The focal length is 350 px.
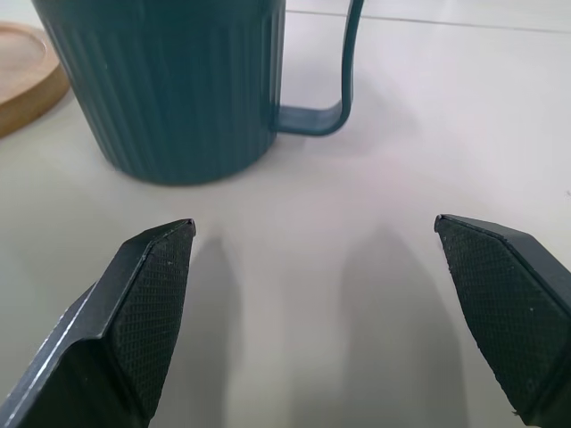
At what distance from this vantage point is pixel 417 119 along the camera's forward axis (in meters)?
0.167

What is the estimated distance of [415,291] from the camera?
0.353 ft

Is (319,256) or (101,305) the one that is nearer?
(101,305)

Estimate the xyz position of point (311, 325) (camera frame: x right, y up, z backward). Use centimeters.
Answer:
(0.9, -3.2, -10.1)

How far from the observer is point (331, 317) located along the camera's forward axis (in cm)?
10.3

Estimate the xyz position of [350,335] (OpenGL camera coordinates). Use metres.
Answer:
(0.020, -0.035, -0.099)

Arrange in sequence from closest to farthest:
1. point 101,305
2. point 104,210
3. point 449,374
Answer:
point 101,305, point 449,374, point 104,210

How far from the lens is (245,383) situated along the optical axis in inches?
3.53

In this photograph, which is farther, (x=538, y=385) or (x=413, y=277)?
(x=413, y=277)

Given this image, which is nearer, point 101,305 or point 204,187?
point 101,305

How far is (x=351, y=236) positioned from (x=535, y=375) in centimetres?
6.8

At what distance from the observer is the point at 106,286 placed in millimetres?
64

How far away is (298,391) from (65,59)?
4.57 inches

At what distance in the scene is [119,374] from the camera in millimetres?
59

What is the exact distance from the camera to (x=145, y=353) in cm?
6.6

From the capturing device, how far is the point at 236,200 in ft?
0.436

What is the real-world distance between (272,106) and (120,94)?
53 millimetres

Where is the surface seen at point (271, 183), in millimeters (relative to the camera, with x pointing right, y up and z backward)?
(-4, 12, -140)

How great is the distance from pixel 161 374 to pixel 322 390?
42 mm

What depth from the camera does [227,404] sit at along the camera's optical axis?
8.6 cm

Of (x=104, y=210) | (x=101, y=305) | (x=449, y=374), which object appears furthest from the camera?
(x=104, y=210)

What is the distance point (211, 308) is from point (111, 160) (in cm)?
7.3

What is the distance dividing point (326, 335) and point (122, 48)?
9.6 cm
